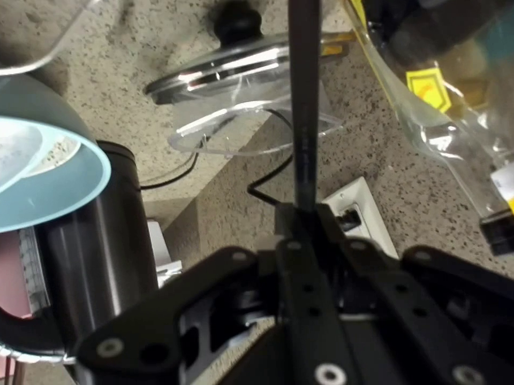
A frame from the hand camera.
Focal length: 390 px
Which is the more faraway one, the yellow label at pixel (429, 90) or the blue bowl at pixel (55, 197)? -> My answer is the blue bowl.
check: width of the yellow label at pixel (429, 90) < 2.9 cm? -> Yes.
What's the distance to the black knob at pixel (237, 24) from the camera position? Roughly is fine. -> Roughly 33 cm.
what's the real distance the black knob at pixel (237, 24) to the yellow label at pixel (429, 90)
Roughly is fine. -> My estimate is 19 cm.
